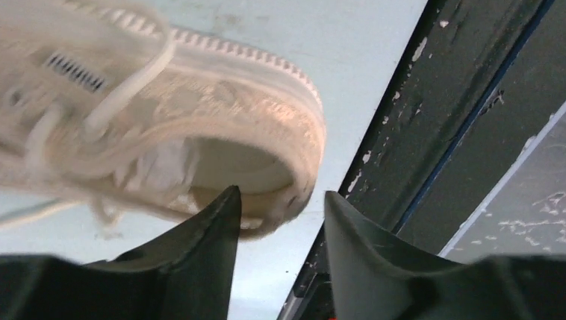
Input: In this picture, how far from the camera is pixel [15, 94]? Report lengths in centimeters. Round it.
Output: ~11 centimeters
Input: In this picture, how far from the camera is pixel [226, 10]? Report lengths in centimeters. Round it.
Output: ~16 centimeters
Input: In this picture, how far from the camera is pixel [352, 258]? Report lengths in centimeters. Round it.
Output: ~9 centimeters
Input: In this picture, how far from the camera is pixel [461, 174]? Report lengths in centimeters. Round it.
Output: ~25 centimeters
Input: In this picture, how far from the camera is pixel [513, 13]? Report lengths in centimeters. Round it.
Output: ~18 centimeters
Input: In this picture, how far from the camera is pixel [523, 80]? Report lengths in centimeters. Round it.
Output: ~20 centimeters
